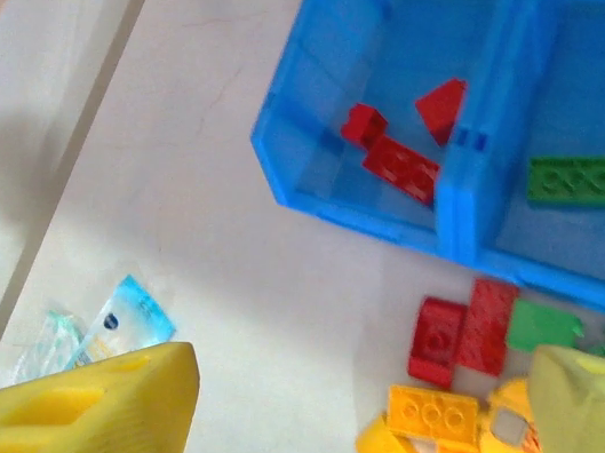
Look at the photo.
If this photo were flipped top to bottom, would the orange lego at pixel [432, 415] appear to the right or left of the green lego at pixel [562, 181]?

left

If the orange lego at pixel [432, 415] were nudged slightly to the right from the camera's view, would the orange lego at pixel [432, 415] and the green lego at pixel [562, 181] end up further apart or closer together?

closer together

